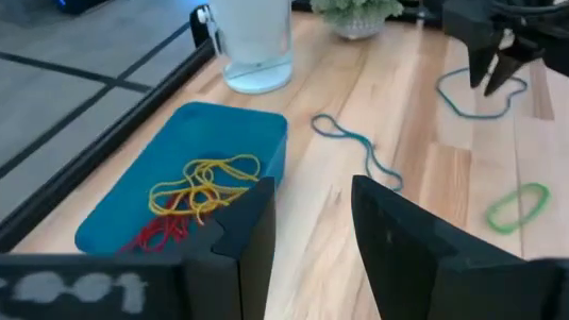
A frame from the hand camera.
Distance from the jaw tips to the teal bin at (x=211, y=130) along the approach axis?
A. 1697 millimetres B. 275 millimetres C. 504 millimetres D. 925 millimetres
B
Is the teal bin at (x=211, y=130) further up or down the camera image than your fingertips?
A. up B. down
A
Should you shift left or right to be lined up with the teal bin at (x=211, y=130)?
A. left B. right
A
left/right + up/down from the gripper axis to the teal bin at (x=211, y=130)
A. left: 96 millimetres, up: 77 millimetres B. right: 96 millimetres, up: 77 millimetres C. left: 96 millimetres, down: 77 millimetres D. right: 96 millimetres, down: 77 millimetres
C
